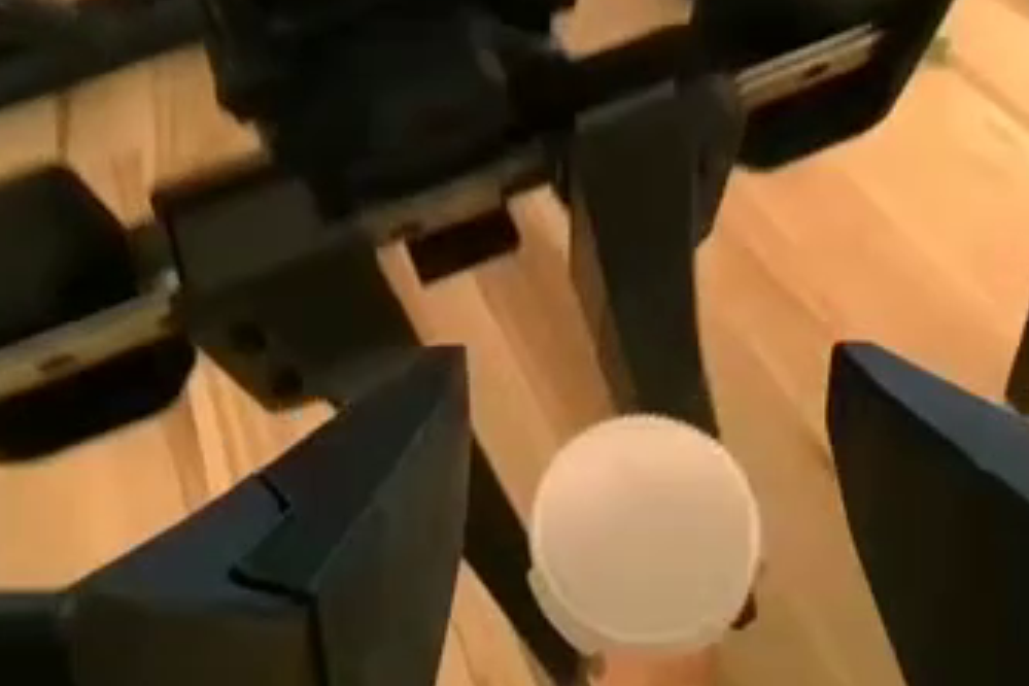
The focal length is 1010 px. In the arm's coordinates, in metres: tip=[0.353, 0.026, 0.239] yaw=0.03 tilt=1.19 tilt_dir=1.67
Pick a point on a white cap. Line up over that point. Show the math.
White cap: at (644, 514)
Where the gripper would land: (680, 468)
Gap right in the picture ≈ -0.004 m
Gap up in the picture ≈ -0.005 m
Picture right, in the arm's axes = (cos(yaw), sin(yaw)) = (cos(0.03), sin(0.03)) = (1.000, 0.030)
Picture up, in the arm's axes = (-sin(yaw), cos(yaw)) = (-0.030, 1.000)
Move = gap right × picture right + gap up × picture up = -0.004 × (1.000, 0.030) + (-0.005) × (-0.030, 1.000) = (-0.004, -0.005) m
New position = tip + move = (0.353, 0.026) + (-0.004, -0.005) = (0.349, 0.021) m
Length of the move = √((-0.004)² + (-0.005)²) = 0.006 m
Lined up before the move (within 0.02 m)? 0.006 < 0.02, so yes
